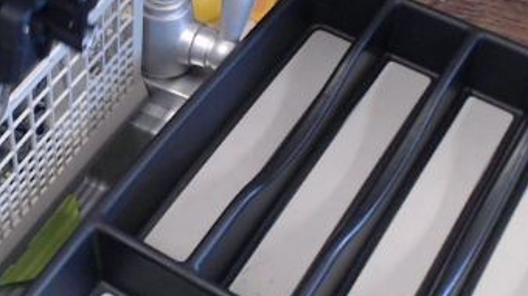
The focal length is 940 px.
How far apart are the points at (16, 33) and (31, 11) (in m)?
0.011
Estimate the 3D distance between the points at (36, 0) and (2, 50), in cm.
3.0
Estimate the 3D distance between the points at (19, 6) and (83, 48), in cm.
2.9
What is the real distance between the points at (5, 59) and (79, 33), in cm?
4.1
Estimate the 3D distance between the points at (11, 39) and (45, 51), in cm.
3.8
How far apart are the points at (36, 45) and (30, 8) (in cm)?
4.3
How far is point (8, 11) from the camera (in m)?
0.365
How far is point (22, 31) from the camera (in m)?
0.370
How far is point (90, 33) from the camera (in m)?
0.368
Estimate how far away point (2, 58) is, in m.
0.388
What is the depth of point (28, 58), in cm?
40.6
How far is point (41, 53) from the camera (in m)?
0.412
